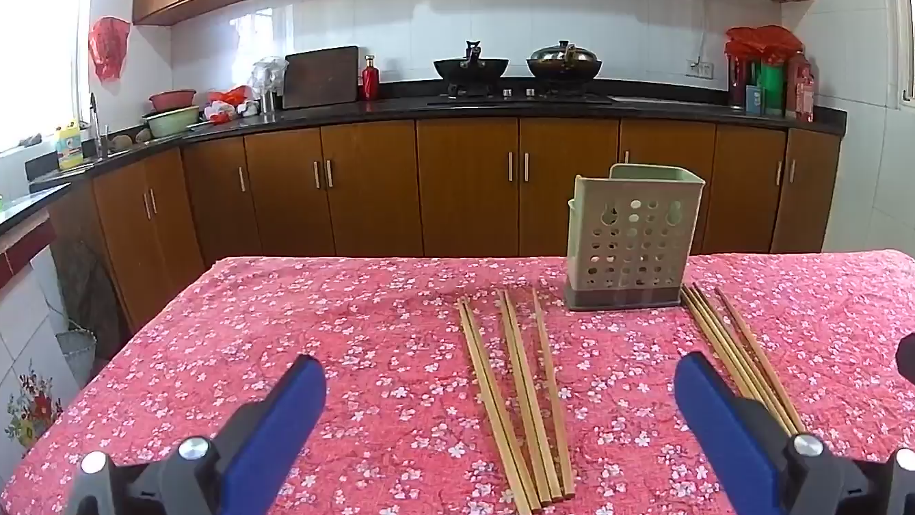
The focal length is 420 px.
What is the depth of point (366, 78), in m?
1.737
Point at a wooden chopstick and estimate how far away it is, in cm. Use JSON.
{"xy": [545, 344], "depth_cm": 34.6}
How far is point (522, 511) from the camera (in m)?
0.198
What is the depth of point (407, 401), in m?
0.284
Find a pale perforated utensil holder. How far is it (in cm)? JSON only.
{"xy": [632, 220], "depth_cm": 37.3}
